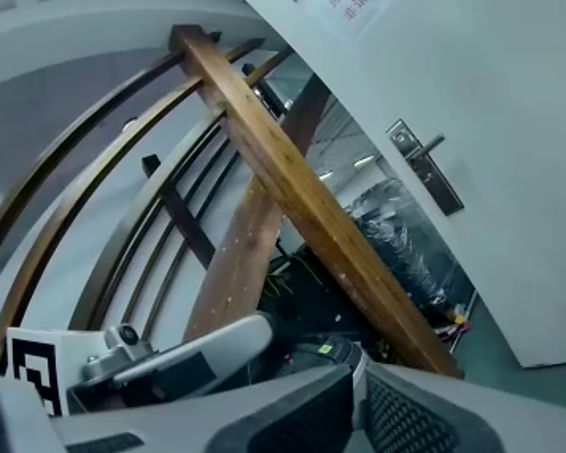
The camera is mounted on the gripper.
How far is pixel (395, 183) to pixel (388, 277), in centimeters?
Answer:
82.9
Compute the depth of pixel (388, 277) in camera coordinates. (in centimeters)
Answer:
93.7
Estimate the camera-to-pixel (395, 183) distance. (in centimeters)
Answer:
150.3
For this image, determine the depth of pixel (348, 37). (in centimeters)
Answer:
60.0
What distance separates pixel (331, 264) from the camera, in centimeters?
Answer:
98.5
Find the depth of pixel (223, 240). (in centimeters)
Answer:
90.2
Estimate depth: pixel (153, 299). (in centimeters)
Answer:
195.1
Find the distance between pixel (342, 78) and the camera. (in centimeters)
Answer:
66.6
